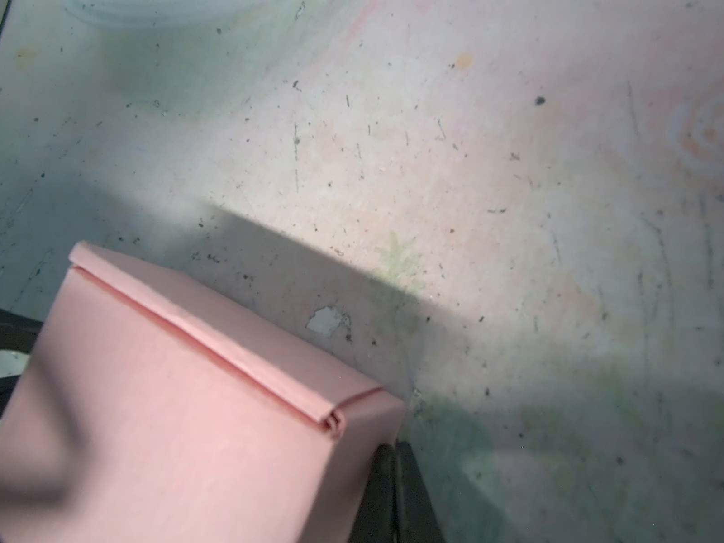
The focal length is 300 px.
Seen from the camera, of point (x=567, y=159) and point (x=347, y=175) the further one is point (x=347, y=175).
Of point (x=59, y=27) and point (x=714, y=432), nearest the camera position is point (x=714, y=432).
The estimated depth of point (x=326, y=512) from the camera is 72 millimeters.
Point (x=449, y=123) lies at roughly 115 millimeters from the camera.
From the lens, point (x=247, y=295) is about 133 millimeters away.
A straight line from point (x=326, y=512) to point (x=567, y=159) would be 121 millimeters long.
The Euclidean distance from point (x=714, y=432) to point (x=449, y=123) measures 119 millimeters.
The direct distance between point (x=247, y=295) and point (x=59, y=27) works out to 233 millimeters.
